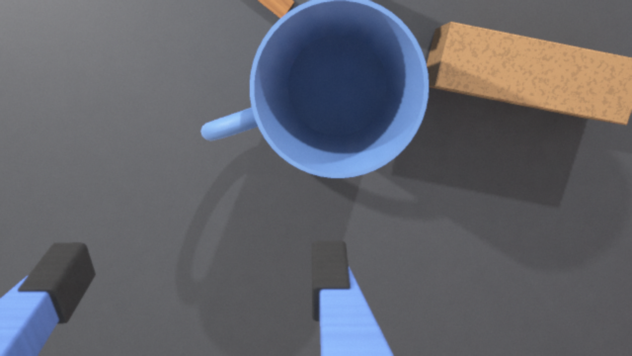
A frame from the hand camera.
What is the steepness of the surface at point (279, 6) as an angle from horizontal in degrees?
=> 0
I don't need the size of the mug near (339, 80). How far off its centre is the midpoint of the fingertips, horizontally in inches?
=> 2.3
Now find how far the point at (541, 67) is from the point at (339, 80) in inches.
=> 4.8
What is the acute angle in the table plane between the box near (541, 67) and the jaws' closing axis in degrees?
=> 11
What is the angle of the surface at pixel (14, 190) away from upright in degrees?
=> 90
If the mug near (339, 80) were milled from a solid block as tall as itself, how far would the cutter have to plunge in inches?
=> 3.8
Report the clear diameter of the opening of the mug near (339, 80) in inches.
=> 3.0
